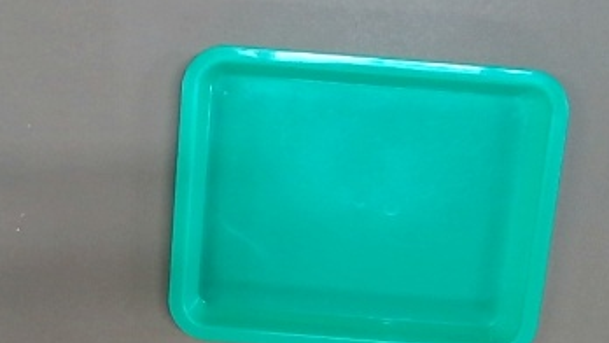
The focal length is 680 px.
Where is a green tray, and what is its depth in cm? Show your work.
Position in the image: (368, 198)
Edges: (176, 190), (551, 219)
Apparent size = sqrt((551 - 176)^2 + (219 - 190)^2) = 376 px
Actual size ≈ 33.3 cm
Distance = focal length * actual size / apparent size = 680 * 33.3 / 376 = 60.2 cm
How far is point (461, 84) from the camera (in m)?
0.594
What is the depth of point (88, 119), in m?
0.616
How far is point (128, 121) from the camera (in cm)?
61.5
